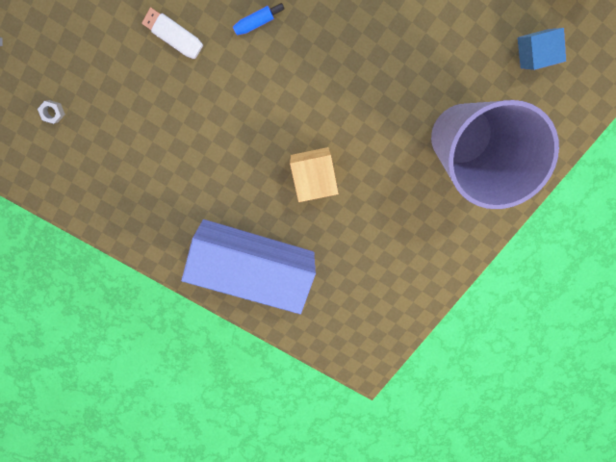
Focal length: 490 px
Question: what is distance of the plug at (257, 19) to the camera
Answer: 378mm

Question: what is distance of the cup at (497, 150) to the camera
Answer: 406mm

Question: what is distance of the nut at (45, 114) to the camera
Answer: 405mm

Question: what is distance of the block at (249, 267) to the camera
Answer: 407mm

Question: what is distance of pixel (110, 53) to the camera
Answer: 394mm

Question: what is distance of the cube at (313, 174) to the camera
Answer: 398mm

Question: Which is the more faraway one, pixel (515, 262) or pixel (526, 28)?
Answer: Pixel (515, 262)

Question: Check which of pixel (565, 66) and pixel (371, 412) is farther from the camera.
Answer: Pixel (371, 412)

